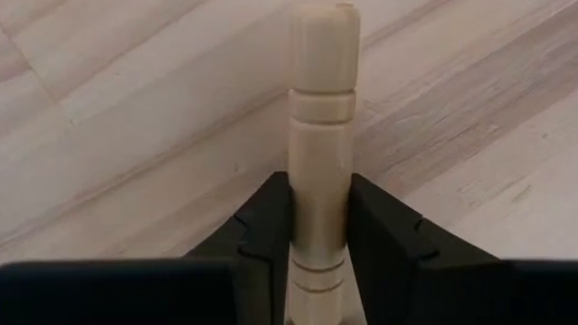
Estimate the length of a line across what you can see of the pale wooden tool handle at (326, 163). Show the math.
True span ≈ 1.7 cm
Edge pixels: (287, 163), (351, 164)
Span in the image = √((351 − 287)² + (164 − 163)²) = 64 px
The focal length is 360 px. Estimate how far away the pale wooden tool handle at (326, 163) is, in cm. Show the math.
Distance = focal length × true span / span in the image = 360 × 1.7 / 64 = 9.6 cm
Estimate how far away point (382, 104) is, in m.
0.114
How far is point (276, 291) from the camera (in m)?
0.072
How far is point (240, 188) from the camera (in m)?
0.111
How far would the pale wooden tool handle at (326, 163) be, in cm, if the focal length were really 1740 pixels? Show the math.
Distance = focal length × true span / span in the image = 1740 × 1.7 / 64 = 46.2 cm
